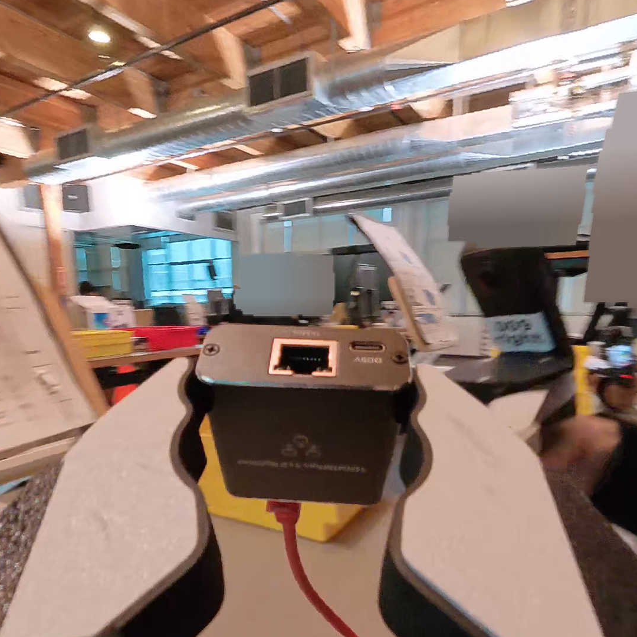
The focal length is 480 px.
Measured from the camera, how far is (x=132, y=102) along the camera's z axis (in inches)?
212.45

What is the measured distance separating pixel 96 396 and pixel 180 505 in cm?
54.9

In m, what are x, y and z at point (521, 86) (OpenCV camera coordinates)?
(2.056, -2.227, 5.470)

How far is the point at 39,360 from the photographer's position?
1.725 feet

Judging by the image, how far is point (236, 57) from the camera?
4976 millimetres

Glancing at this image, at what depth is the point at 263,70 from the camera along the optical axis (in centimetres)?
430.9

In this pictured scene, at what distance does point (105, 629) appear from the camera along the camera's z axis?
54 millimetres

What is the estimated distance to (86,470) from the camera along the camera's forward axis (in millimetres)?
82

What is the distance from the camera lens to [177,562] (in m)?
0.06

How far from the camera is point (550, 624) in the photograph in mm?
57

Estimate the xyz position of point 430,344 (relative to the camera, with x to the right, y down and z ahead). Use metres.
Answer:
(0.308, 0.094, 1.335)

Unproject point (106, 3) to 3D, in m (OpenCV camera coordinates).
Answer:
(-1.485, -2.094, 3.747)

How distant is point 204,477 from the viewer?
1.775 ft
